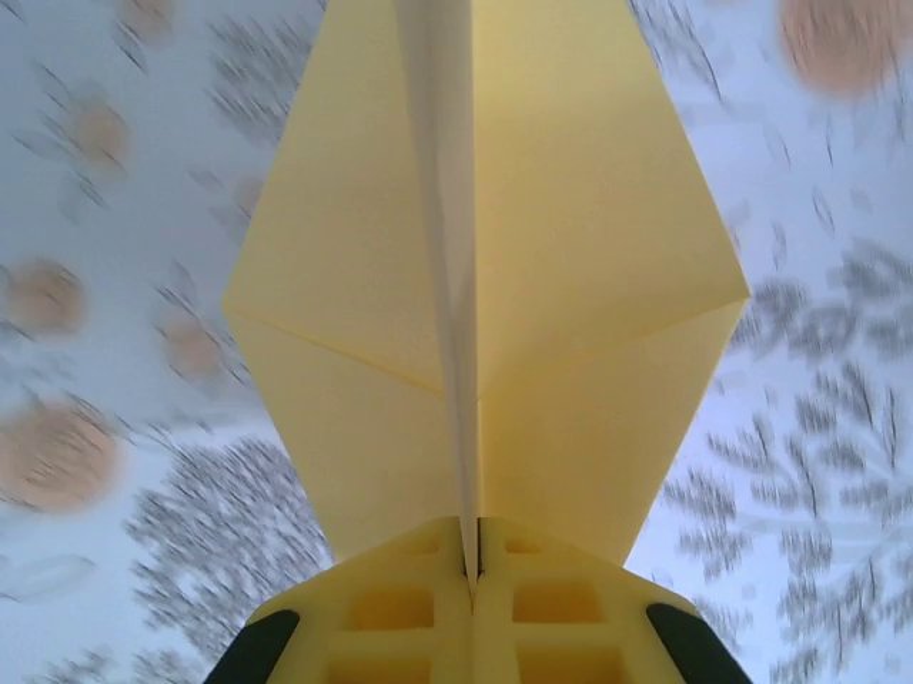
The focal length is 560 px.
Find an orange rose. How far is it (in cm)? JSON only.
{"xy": [59, 449], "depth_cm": 13.8}
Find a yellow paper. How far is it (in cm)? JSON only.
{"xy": [487, 295], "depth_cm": 8.9}
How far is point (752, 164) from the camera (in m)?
0.165
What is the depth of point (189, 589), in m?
0.144
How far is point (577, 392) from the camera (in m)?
0.087
